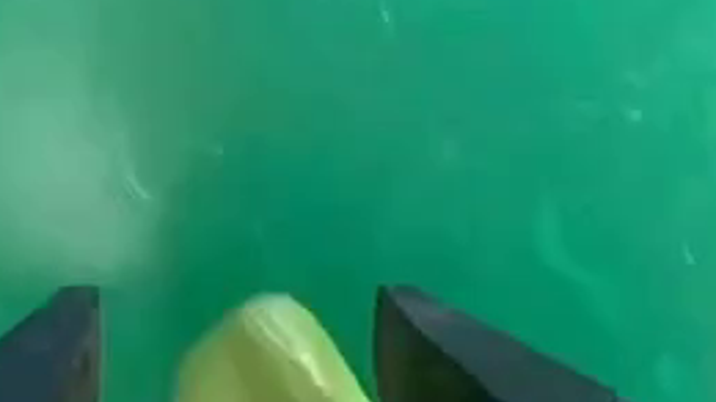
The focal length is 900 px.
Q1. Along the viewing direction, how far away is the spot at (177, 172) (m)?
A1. 0.139 m

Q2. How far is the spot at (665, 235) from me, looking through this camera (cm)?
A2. 14.8 cm

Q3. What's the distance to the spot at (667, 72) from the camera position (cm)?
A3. 14.9 cm

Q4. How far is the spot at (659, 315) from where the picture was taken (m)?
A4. 0.147 m

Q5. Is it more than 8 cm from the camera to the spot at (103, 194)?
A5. Yes

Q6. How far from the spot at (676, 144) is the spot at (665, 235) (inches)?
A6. 0.6 in

